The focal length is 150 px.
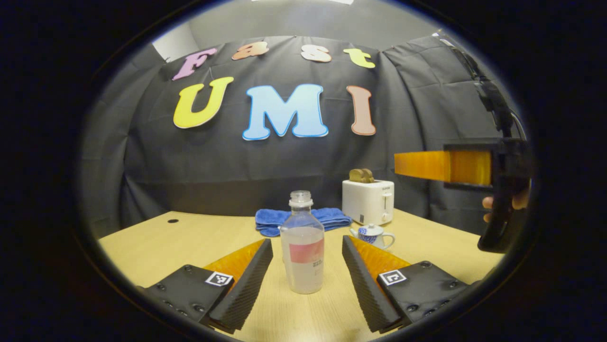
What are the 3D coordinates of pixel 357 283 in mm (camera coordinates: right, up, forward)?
(38, -88, 76)

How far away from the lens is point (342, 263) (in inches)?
11.74

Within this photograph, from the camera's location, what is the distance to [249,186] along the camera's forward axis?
65.1 cm

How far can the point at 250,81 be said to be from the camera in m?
0.620

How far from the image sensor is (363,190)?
50.0cm

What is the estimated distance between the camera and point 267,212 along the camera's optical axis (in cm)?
59.3

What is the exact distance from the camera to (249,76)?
616 millimetres

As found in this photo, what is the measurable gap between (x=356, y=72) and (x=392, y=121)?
411 mm

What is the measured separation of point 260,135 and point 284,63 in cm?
52.4

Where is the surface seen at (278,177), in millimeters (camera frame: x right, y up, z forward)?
(-111, -14, 659)

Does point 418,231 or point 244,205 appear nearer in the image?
point 418,231

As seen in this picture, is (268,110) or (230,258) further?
(268,110)

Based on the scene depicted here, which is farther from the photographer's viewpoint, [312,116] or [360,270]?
[312,116]

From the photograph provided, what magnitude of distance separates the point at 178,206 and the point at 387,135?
4.152 feet

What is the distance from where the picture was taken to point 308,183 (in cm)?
67.3

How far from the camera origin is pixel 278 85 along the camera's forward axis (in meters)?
0.642

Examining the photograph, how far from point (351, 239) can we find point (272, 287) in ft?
0.843
